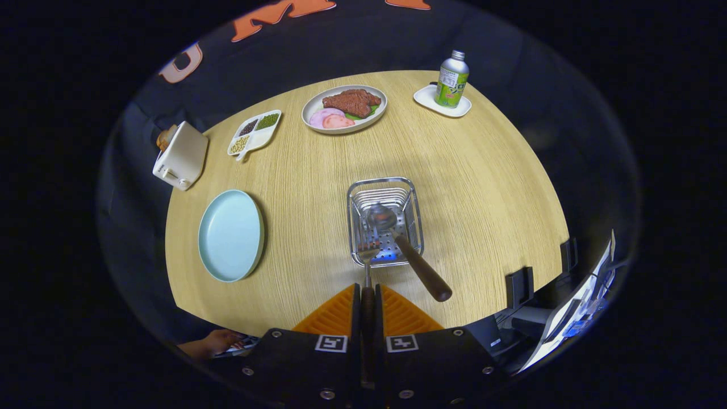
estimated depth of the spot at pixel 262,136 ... 40cm
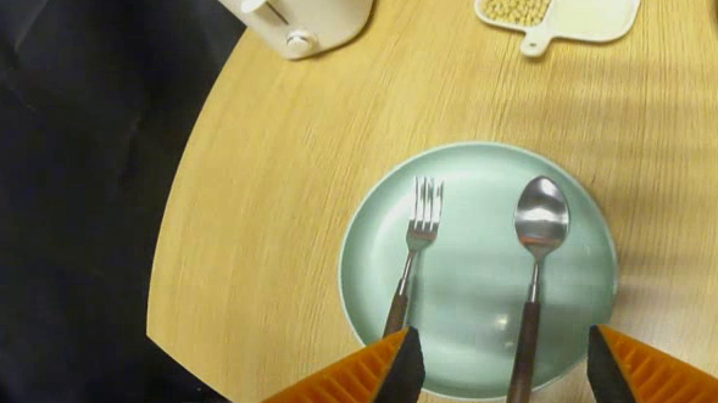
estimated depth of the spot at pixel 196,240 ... 49cm
